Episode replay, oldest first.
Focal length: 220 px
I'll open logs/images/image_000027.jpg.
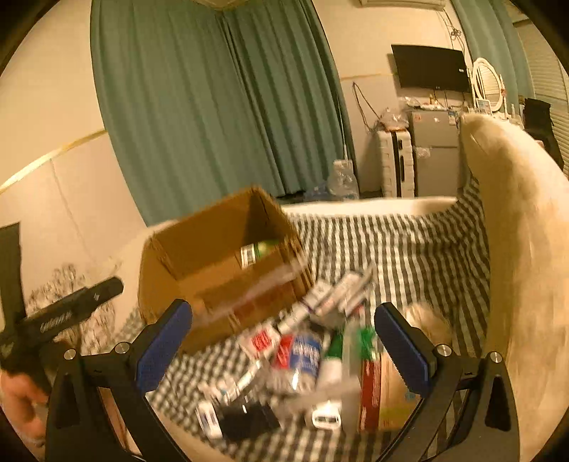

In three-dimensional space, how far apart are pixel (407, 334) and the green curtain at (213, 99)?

1.89 m

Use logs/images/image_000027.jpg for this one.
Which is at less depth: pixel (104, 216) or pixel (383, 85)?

pixel (104, 216)

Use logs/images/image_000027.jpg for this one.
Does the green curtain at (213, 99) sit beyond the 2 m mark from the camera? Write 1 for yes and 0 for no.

0

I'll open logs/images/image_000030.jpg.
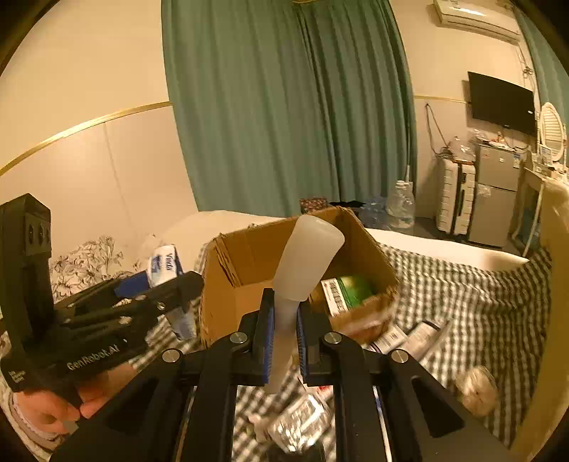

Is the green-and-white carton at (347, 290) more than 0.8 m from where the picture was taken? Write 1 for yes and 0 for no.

0

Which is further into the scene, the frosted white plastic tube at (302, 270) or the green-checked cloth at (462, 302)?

the green-checked cloth

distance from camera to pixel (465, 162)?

1.11 m

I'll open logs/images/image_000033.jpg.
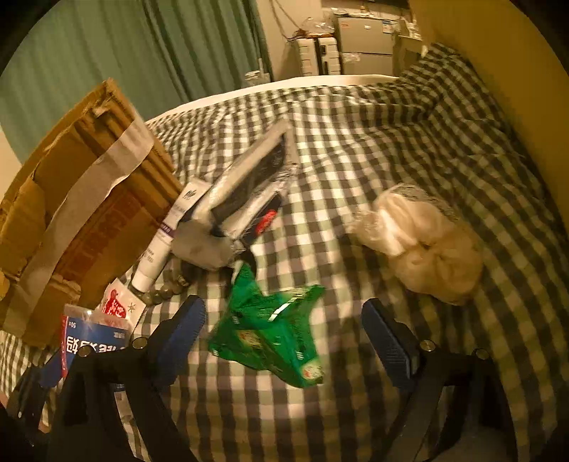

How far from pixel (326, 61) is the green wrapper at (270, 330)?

1.62 m

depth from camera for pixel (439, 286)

0.11 m

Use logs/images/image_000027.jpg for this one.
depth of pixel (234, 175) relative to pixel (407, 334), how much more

1.67 m

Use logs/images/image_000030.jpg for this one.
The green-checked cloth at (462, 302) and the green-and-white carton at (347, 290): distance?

0.25 m

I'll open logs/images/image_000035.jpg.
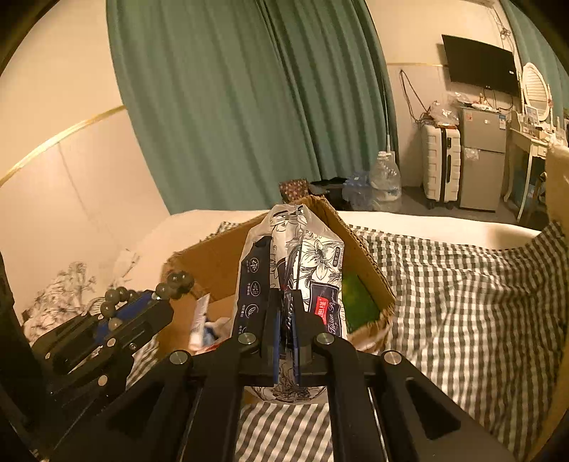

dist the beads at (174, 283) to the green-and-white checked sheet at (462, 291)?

0.39 m

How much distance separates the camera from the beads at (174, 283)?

0.13 m

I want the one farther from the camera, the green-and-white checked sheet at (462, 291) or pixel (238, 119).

pixel (238, 119)

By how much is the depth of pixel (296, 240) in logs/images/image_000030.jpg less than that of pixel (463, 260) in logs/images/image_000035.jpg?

0.21 m

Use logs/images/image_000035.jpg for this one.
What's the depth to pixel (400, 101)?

1.38 m

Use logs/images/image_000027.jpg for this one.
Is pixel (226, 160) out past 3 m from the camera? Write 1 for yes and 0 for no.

0

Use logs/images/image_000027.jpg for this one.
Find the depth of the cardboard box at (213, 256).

0.50 m

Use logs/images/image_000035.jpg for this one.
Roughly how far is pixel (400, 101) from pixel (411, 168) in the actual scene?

0.62 m

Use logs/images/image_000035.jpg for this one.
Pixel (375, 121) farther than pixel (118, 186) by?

0.99 m

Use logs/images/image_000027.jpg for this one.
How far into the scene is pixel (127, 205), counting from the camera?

0.84 m

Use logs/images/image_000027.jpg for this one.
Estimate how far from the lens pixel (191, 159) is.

1.28 m

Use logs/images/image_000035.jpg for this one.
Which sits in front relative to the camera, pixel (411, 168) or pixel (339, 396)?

pixel (339, 396)

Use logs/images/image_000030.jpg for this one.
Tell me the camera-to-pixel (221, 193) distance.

1.17 m

